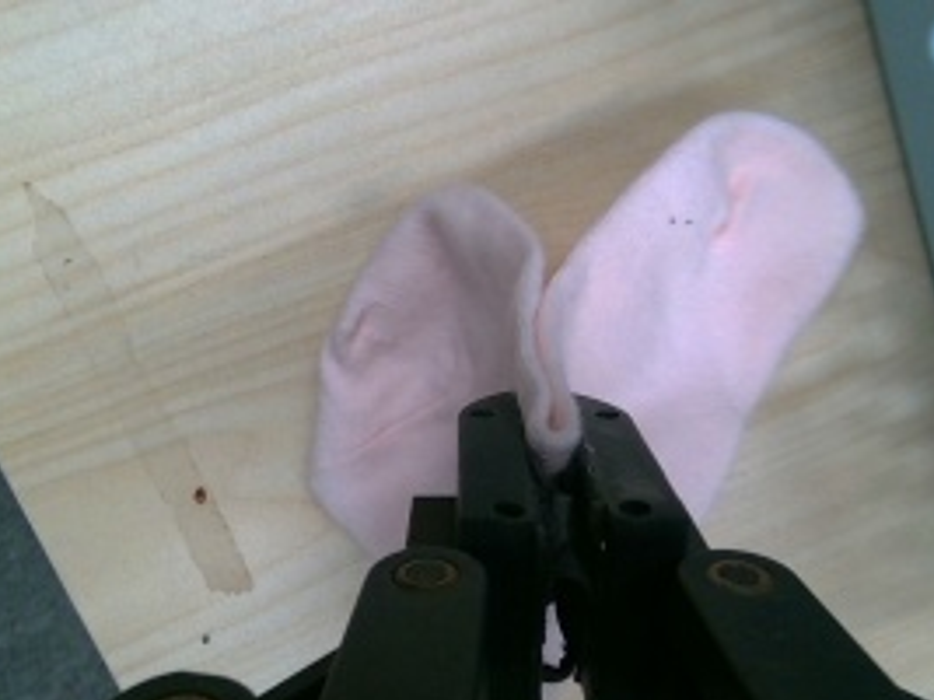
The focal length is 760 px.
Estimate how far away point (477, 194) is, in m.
0.126
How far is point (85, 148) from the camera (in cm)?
14.3
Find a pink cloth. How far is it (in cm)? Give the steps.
Location: (659, 323)
Opposite edges: (323, 362), (819, 302)
Span in the image = √((819 − 323)² + (362 − 302)²) = 500 px
Physical span ≈ 9.9 cm
Depth = focal length × physical span / span in the image = 760 × 9.9 / 500 = 15.0 cm
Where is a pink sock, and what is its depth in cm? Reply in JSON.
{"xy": [690, 288], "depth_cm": 14.3}
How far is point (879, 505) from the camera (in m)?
0.171
